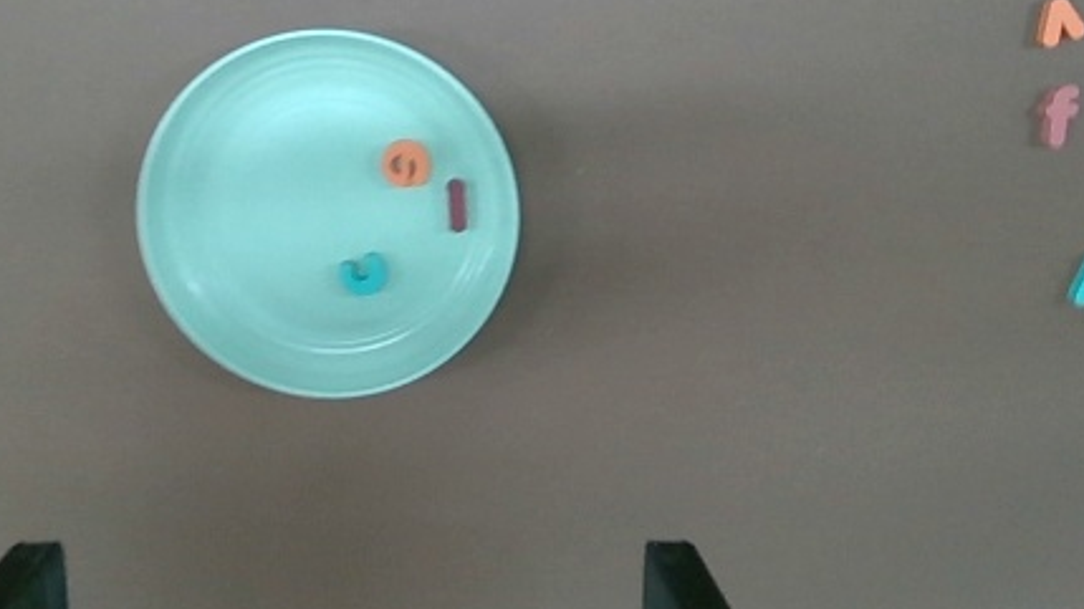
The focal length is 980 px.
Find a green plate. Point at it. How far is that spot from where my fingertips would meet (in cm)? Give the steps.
Where the fingertips would meet: at (358, 563), depth ≈ 16.4 cm
Green plate: at (269, 200), depth ≈ 52.5 cm
Forward = object depth - fingertip depth = 52.5 - 16.4 = 36.1 cm
Right of the fingertips ≈ -7.0 cm
Down from the fingertips ≈ -5.8 cm
Distance = √(forward² + right² + down²) = √(36.1² + (-7.0)² + (-5.8)²) = 37.2 cm
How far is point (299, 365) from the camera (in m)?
0.533
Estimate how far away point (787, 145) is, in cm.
52.7
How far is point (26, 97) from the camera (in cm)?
51.8
